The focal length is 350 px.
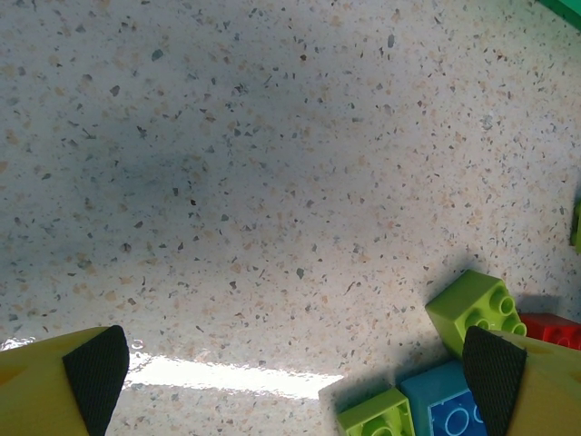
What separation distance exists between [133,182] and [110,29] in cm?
5.1

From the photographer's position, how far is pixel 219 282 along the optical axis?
5.35 inches

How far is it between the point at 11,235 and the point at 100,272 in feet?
0.095

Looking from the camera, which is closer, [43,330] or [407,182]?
[43,330]

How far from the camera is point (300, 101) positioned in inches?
5.48

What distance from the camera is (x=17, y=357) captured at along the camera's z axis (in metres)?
0.072

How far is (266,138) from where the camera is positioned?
0.447ft

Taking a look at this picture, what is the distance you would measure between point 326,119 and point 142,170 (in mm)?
73

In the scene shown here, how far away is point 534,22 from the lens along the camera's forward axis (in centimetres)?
17.4

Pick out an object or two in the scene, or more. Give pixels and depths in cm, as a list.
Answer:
- blue brick [445, 404]: 15.3 cm

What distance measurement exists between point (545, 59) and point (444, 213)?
0.098 m

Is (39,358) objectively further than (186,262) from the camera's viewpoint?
No

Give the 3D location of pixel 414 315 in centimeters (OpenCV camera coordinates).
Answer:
(5.9, 4.7, 16.8)

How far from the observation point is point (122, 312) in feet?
0.411

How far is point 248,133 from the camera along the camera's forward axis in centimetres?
13.4

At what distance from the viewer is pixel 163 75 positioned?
122mm

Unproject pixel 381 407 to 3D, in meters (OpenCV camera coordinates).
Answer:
(0.039, 0.082, 0.152)
